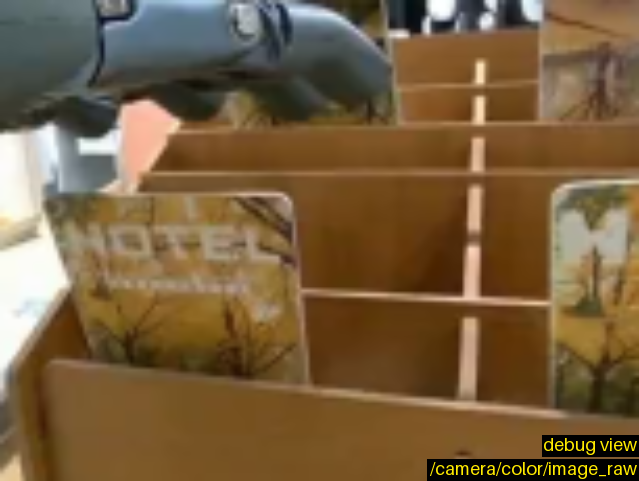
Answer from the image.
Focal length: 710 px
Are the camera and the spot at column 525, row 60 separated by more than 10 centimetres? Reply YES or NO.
YES
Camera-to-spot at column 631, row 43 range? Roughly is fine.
20 centimetres
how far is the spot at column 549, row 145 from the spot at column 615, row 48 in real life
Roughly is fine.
3 centimetres
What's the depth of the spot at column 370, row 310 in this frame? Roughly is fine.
16 centimetres
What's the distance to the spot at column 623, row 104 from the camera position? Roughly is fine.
21 centimetres
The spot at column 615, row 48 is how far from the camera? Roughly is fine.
20 centimetres
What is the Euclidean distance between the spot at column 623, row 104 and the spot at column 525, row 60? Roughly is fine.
4 centimetres
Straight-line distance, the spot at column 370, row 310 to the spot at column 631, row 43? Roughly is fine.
11 centimetres
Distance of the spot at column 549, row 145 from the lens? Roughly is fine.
20 centimetres
